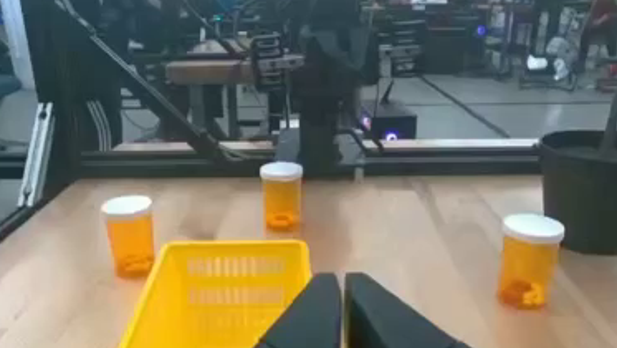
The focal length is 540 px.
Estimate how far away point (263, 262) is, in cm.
41.0
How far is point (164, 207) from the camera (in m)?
0.65
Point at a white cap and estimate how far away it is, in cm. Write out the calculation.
Pixel: (530, 227)
Opposite edges: (503, 226), (564, 231)
Apparent span = √((564 − 503)² + (231 − 226)²) = 61 px
Actual span ≈ 4.5 cm
Distance from the camera = focal length × actual span ÷ apparent span = 540 × 4.5 ÷ 61 = 39.8 cm
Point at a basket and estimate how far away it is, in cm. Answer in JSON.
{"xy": [224, 285], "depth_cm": 41.7}
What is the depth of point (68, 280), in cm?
48.7
